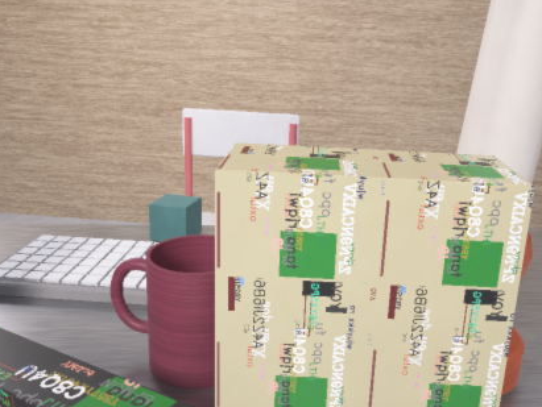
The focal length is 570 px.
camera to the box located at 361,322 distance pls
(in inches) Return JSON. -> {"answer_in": 10.8}
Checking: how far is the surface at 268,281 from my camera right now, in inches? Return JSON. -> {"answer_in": 10.7}
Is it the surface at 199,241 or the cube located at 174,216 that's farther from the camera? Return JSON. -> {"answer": "cube located at 174,216"}
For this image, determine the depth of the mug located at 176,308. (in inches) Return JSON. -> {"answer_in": 16.4}
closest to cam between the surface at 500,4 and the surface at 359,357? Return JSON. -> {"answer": "surface at 359,357"}
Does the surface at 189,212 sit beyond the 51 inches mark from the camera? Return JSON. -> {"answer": false}
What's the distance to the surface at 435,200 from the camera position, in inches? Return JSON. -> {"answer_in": 9.9}
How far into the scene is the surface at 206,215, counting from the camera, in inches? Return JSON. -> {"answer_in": 83.8}
